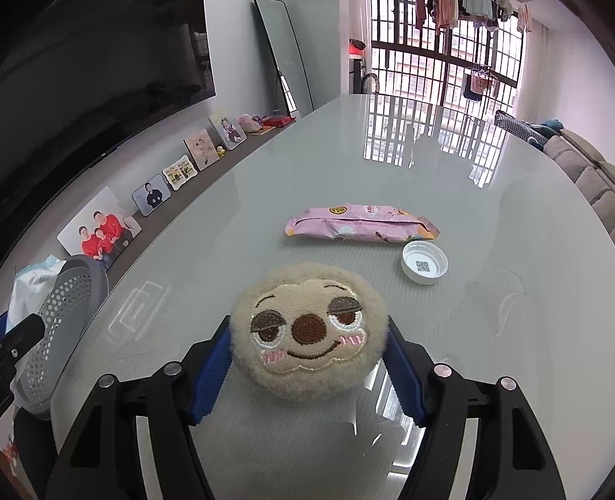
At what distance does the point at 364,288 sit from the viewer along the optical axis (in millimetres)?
107

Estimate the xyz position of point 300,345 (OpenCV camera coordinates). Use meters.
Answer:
(-0.003, 0.037, 0.090)

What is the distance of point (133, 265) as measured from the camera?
20.6 cm

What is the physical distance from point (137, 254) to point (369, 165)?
81.4 centimetres

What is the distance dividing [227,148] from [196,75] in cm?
47.1

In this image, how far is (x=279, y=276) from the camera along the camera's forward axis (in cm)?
11.3

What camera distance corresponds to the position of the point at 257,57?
1.359 metres

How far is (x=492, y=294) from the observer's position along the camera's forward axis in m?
0.165

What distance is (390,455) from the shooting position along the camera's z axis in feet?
0.314

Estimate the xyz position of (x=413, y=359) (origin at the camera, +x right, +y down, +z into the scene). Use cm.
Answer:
(3.9, 3.9, 7.7)

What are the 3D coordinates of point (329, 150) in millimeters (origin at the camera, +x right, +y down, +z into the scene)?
(34, -154, 356)

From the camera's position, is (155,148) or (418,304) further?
(155,148)

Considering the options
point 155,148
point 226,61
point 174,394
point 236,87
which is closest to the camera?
point 174,394

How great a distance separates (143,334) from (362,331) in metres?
0.168

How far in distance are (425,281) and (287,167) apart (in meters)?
0.231

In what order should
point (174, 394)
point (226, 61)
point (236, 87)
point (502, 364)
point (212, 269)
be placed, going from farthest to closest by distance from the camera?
point (236, 87) → point (226, 61) → point (212, 269) → point (502, 364) → point (174, 394)

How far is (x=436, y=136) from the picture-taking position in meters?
0.434

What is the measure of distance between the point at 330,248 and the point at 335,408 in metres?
0.129

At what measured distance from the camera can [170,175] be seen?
955mm

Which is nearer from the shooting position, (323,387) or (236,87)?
(323,387)

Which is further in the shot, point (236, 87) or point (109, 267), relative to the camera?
point (236, 87)

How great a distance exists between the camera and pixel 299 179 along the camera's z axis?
292 mm

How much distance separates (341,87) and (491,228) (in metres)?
2.050
